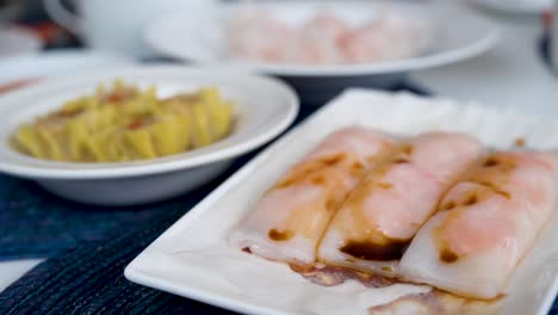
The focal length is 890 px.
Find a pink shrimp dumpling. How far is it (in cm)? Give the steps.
Location: (395, 203)
Opposite edges: (334, 265), (460, 135)
Span in the image = √((460 − 334)² + (265 − 135)²) = 181 px
Actual span ≈ 7.5 cm
Depth = focal length × actual span / span in the image = 890 × 7.5 / 181 = 36.9 cm
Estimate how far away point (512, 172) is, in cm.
37.6
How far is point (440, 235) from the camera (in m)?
0.346
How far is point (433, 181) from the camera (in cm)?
38.7
